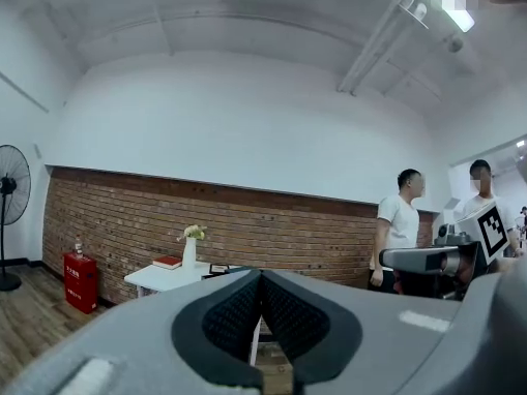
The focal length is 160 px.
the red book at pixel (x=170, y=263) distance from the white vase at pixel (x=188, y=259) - 13.9 cm
